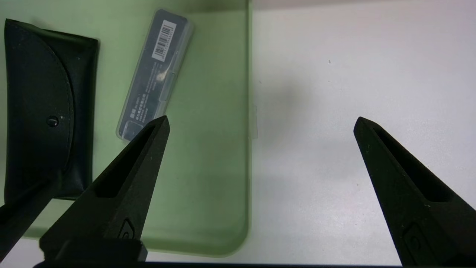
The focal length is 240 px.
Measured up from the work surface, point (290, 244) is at 0mm.
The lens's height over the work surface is 224mm.
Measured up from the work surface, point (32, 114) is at 37mm.
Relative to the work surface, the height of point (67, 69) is 28mm.
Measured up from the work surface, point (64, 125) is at 32mm.
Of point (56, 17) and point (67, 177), point (67, 177) is higher.
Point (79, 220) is 170mm above the work surface.
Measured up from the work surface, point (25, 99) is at 39mm.
